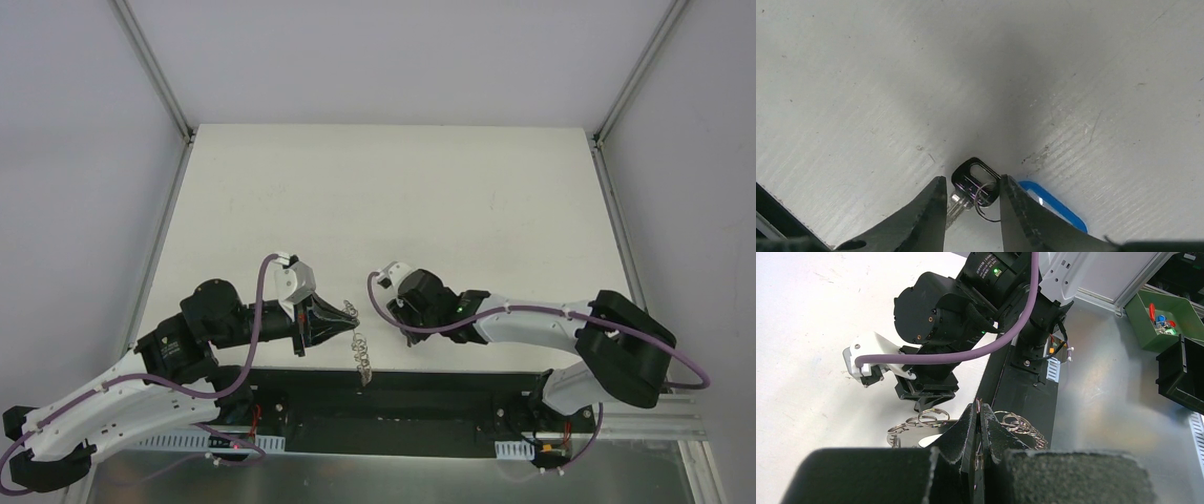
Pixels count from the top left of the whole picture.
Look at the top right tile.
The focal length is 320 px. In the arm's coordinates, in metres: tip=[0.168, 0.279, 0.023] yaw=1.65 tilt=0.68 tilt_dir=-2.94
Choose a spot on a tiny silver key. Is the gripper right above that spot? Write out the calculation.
Tiny silver key: pixel (972, 174)
Spot straight below the gripper: (974, 175)
Error right in the picture ≈ -0.002 m
Error up in the picture ≈ 0.000 m
Picture right, in the arm's axes = (cos(yaw), sin(yaw)) = (cos(1.65), sin(1.65)) = (-0.079, 0.997)
Picture up, in the arm's axes = (-sin(yaw), cos(yaw)) = (-0.997, -0.079)
Move = error right × picture right + error up × picture up = -0.002 × (-0.079, 0.997) + 0.000 × (-0.997, -0.079) = (0.000, -0.002) m
Goal = tip + move = (0.168, 0.279) + (0.000, -0.002) = (0.168, 0.277) m
Length of the move = √(0.000² + (-0.002)²) = 0.002 m
Lined up (within 0.02 m)? 0.002 < 0.02, so yes
